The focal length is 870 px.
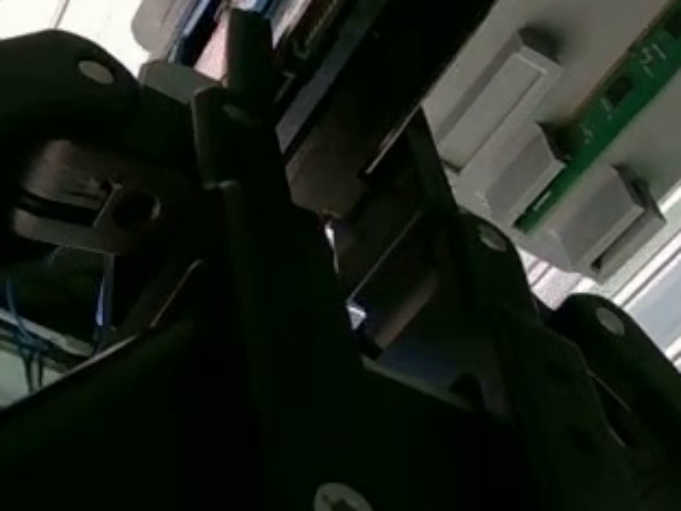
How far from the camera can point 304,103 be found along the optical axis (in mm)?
134

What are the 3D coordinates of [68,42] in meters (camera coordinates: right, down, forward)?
(-0.036, -0.028, 0.109)

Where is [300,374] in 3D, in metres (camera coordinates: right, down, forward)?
(-0.004, 0.011, 0.080)

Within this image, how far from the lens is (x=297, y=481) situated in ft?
0.231

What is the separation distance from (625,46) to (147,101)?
0.232m

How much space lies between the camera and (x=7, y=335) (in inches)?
50.89

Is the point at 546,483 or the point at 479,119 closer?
the point at 546,483

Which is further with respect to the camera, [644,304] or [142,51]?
[644,304]

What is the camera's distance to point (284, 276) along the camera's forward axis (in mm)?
90

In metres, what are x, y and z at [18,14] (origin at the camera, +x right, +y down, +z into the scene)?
(-0.118, -0.089, 0.301)

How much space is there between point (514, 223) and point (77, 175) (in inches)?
9.45

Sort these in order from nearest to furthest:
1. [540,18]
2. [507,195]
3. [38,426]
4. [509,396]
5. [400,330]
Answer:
[38,426]
[509,396]
[400,330]
[540,18]
[507,195]

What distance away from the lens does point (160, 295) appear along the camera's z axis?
105 millimetres

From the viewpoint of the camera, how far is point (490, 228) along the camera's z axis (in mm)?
131

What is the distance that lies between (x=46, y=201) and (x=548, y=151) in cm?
23.6

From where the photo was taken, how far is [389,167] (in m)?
0.142

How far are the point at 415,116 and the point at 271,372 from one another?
7.9 cm

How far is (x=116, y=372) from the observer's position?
0.079 m

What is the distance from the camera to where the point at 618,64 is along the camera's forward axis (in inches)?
12.04

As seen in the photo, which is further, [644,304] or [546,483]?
[644,304]

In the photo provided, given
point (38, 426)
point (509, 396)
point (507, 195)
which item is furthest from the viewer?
point (507, 195)

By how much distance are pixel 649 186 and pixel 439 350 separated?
251 mm
